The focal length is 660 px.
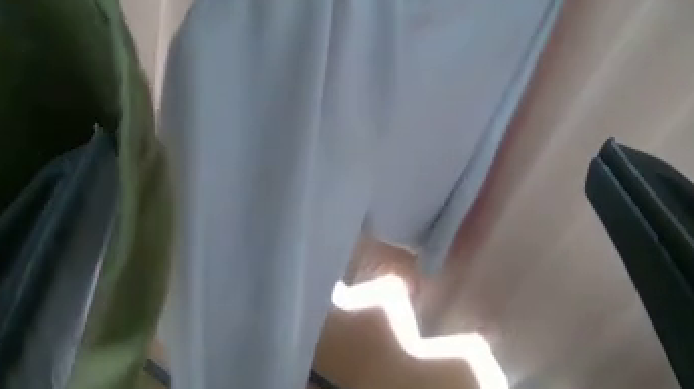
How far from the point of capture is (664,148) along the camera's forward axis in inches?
30.67

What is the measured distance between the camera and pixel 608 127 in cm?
80.4

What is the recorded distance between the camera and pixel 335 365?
121.1 centimetres

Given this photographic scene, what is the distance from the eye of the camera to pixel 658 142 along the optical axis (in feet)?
2.55

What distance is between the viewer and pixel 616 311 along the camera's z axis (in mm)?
1000

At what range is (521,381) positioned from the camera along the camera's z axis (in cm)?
126.0

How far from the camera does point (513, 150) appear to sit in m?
0.90
